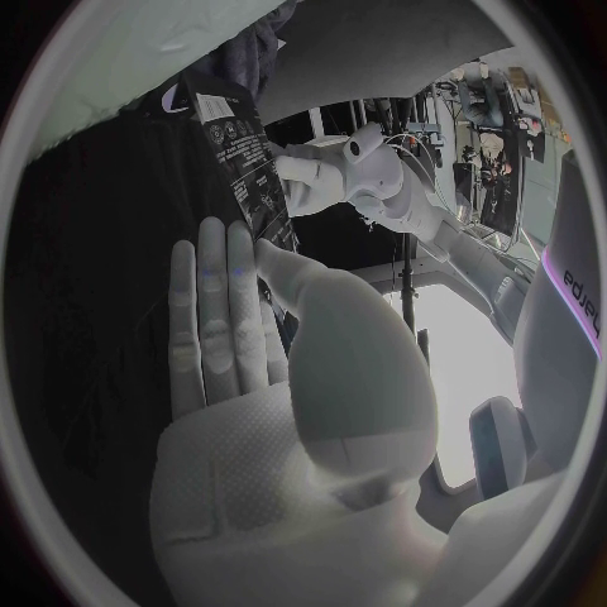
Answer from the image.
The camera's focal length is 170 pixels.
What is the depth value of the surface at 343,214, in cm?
251.3 cm

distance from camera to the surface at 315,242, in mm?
2804 mm

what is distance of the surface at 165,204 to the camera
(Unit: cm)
48.5 cm

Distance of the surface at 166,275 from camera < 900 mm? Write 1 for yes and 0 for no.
1

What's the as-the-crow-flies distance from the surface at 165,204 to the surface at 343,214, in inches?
98.5 in

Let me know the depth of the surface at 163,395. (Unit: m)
0.434 m

